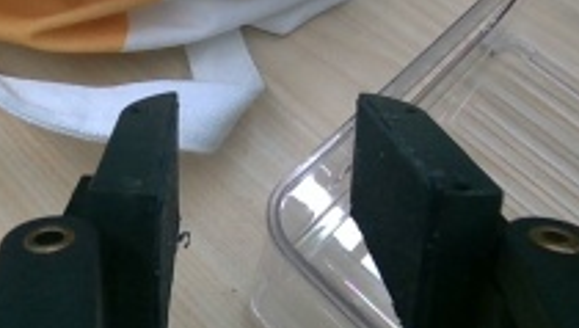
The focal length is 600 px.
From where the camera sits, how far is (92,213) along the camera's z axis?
7.2 centimetres

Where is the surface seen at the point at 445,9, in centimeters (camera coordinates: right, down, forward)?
(6.3, -6.3, 24.9)

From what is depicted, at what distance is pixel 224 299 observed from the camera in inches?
7.31

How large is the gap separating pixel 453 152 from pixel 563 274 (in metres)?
0.022

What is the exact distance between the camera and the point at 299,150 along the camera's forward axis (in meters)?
0.211

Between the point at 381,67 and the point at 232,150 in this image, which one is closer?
the point at 232,150

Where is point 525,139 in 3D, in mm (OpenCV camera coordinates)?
(84, -10, 227)

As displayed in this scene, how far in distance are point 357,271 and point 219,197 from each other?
0.162 feet

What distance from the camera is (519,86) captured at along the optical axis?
23.7 cm

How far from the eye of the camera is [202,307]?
0.603ft

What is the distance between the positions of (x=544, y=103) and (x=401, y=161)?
6.70 inches

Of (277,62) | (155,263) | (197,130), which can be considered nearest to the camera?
(155,263)

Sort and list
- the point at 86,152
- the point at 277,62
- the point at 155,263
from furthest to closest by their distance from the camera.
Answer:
the point at 277,62 > the point at 86,152 > the point at 155,263

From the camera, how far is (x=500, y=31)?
248 millimetres

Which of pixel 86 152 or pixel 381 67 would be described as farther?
pixel 381 67

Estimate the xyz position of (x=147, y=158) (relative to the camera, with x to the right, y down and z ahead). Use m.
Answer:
(-0.020, -0.001, 0.081)

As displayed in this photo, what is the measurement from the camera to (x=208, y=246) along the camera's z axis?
7.55 inches

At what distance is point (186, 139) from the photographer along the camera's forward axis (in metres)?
0.177

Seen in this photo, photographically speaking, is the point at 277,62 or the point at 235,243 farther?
the point at 277,62

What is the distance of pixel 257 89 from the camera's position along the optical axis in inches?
7.65

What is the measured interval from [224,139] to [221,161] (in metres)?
0.018

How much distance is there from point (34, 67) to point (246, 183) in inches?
3.50
